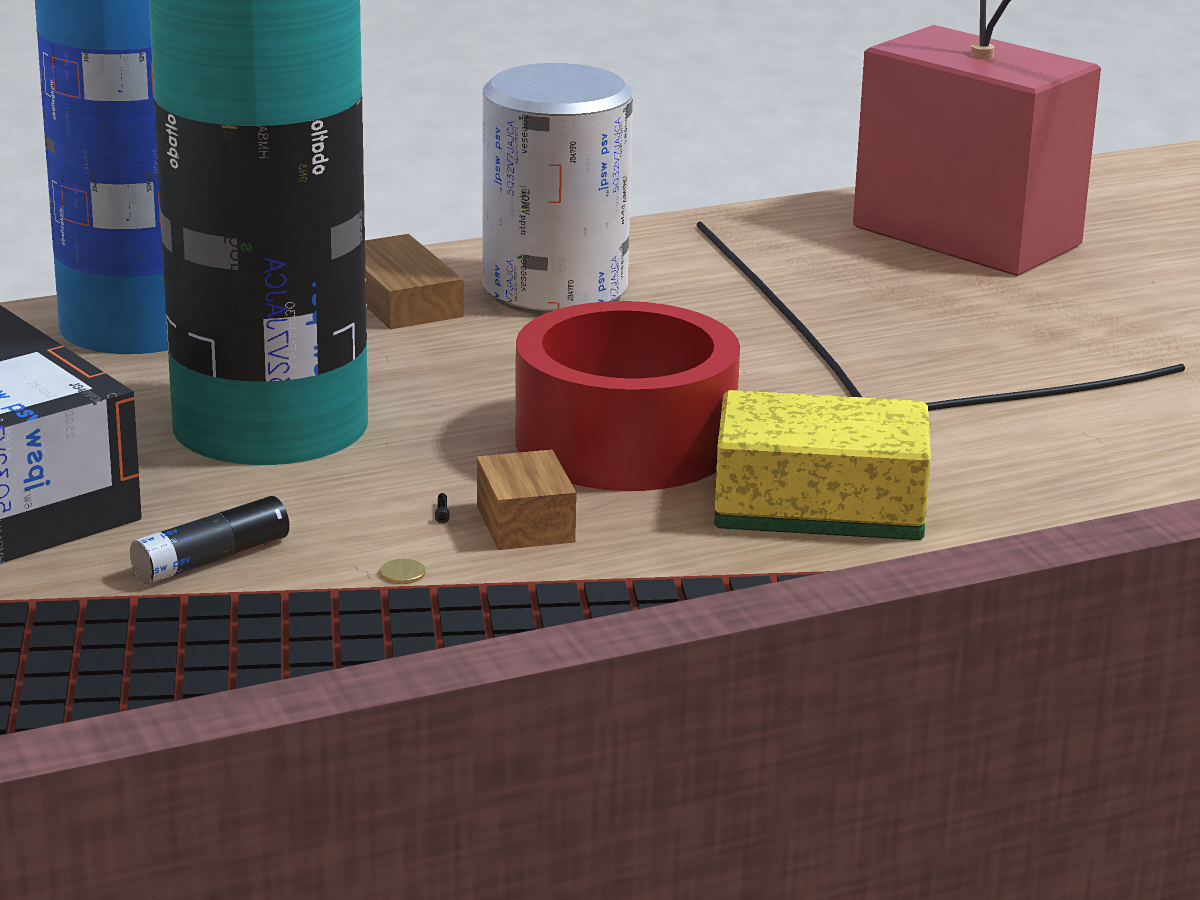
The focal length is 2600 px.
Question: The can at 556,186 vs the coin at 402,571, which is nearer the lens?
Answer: The coin

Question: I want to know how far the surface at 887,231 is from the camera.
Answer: 140.3 cm

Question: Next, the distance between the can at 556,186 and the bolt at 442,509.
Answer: 23.8 cm

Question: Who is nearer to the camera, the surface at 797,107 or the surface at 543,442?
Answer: The surface at 543,442

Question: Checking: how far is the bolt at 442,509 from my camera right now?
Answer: 108.7 cm

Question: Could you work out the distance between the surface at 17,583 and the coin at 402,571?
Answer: 15.3 cm

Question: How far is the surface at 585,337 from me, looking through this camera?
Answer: 117.9 cm

